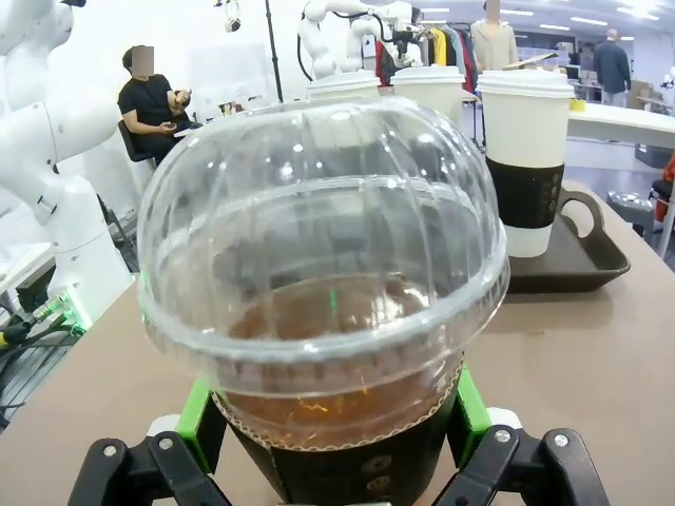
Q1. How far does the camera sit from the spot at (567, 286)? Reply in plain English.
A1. Approximately 11.0 in.

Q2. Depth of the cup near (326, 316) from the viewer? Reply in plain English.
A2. The camera is 2.9 in from the cup near (326, 316).

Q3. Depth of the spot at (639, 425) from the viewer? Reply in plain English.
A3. The depth is 6.4 in.

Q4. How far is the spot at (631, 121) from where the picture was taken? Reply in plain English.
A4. Depth: 45.5 in.

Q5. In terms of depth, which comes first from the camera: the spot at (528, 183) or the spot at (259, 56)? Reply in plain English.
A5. The spot at (528, 183) sits closer.

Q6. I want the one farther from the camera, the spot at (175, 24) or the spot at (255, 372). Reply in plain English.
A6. It's the spot at (175, 24).

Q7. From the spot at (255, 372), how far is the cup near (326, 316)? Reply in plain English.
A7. It's about 0.7 in.

